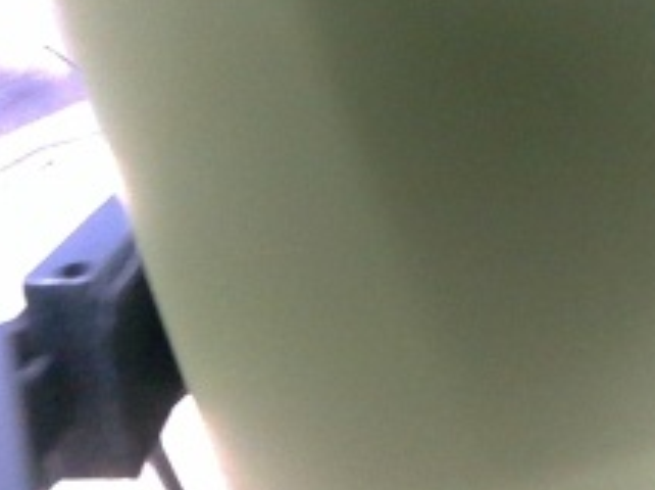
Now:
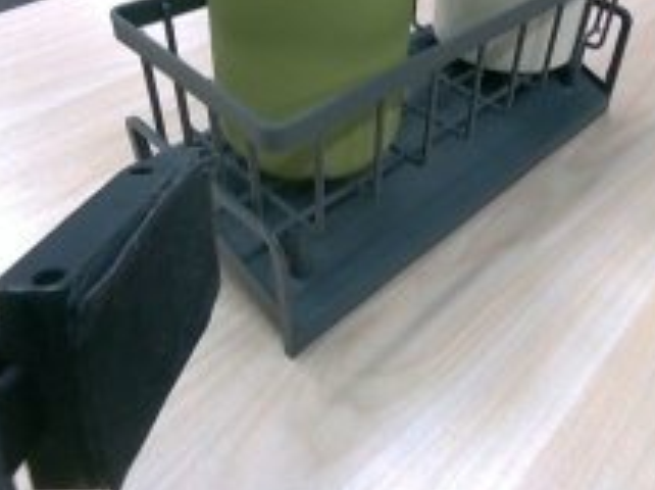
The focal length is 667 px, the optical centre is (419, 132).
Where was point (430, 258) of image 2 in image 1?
out of view
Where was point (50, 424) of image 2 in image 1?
on the gripper
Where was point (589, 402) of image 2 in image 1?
out of view
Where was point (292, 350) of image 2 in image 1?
out of view
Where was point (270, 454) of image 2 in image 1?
out of view
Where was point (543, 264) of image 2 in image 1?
out of view
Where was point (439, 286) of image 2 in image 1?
out of view
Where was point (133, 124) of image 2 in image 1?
out of view
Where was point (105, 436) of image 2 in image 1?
on the gripper
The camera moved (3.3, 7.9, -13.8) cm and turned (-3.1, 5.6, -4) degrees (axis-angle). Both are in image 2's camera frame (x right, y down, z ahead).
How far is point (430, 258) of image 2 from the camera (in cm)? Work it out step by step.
In image 1: out of view, so can't triangulate
Estimated depth: about 28.4 cm
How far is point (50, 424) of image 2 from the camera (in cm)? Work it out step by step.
In image 1: it moves with the camera, so can't triangulate
Estimated depth: about 6.6 cm
